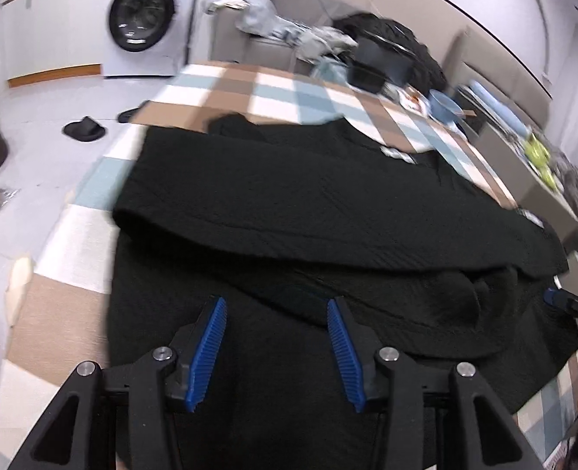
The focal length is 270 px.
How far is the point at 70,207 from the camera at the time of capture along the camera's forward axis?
0.177 meters

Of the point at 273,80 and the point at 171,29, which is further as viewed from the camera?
the point at 171,29

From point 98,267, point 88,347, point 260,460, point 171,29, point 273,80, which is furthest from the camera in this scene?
point 171,29

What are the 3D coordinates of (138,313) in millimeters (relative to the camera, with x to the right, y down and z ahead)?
(-81, 42, 124)

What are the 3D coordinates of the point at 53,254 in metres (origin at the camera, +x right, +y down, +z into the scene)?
(-0.181, 0.015, 0.148)

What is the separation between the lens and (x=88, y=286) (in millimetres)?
146

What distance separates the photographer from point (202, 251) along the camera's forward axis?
0.141 m

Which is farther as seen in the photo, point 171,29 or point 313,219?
point 171,29

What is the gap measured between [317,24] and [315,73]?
899mm

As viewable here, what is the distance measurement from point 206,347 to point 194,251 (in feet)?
0.228

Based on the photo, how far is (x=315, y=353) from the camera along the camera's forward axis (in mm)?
138

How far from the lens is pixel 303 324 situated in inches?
5.78

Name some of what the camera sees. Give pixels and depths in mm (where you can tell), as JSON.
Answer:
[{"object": "checked table", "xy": [67, 307], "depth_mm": 131}, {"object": "washing machine", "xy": [141, 16]}, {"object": "black knit garment", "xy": [305, 221], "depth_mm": 166}]

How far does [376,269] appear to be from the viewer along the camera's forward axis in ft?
0.560

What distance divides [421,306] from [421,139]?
0.449 m

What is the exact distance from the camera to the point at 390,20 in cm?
147.5

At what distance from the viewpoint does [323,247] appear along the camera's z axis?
0.528ft

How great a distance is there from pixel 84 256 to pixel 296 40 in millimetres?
1615
